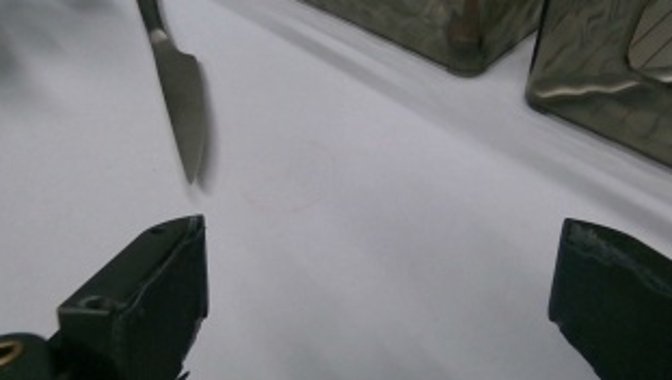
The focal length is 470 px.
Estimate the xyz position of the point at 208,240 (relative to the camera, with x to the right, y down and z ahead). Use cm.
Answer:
(-4.7, 1.9, 17.2)

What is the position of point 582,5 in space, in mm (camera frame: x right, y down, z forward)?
(83, -62, 160)

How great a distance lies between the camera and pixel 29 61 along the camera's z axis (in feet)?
0.909

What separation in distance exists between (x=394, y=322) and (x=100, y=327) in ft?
0.320

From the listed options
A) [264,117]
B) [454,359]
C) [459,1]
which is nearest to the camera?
[454,359]

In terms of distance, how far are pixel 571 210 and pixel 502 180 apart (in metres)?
0.026

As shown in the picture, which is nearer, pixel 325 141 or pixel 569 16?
pixel 569 16

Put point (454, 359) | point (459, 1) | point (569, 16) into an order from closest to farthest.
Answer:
point (454, 359)
point (569, 16)
point (459, 1)

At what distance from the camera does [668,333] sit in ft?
0.220

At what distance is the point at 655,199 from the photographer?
0.160m

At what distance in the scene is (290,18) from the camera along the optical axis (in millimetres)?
270

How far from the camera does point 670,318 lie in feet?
0.219

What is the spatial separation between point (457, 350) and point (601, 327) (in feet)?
0.189

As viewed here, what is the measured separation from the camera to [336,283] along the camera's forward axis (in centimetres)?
15.4

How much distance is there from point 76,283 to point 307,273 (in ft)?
0.278

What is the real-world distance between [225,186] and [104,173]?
0.191ft

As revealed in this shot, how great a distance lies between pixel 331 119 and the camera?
8.20 inches

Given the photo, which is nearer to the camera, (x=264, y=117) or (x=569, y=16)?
(x=569, y=16)

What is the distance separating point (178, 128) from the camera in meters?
0.208

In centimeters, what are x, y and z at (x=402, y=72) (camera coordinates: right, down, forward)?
(3.2, -5.5, 22.4)

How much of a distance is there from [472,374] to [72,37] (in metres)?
0.294

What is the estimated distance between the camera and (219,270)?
0.163 metres

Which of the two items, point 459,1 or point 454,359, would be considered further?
point 459,1
